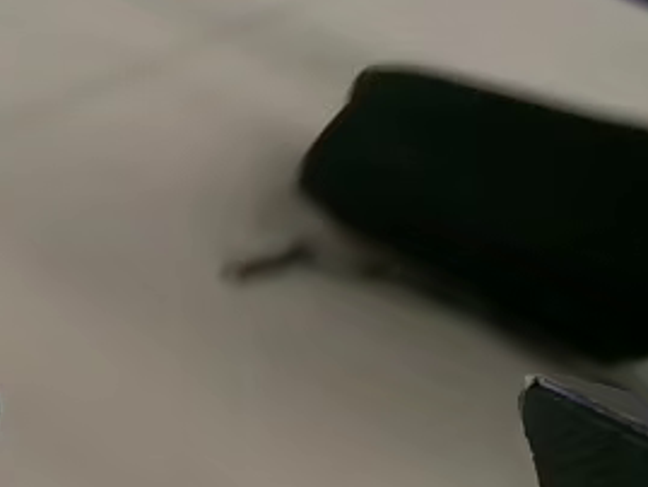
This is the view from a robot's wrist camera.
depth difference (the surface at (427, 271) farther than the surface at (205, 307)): 5.1 cm
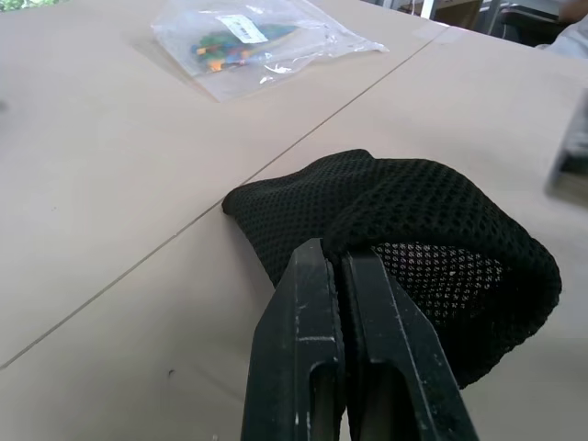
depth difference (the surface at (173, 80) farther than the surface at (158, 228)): 12.3 cm
